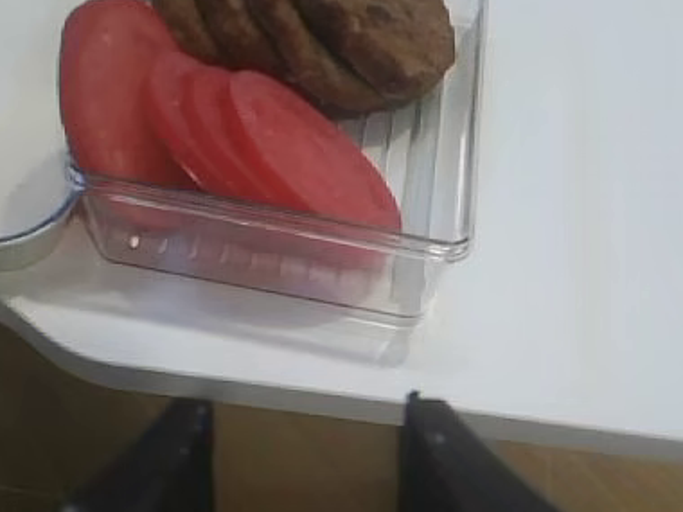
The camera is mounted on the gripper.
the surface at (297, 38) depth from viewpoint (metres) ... 0.327
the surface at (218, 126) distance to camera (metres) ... 0.292
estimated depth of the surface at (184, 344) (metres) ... 0.295
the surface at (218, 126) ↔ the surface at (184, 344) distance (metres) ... 0.074
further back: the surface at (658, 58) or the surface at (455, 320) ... surface at (658, 58)
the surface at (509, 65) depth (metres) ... 0.413
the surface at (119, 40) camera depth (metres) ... 0.313
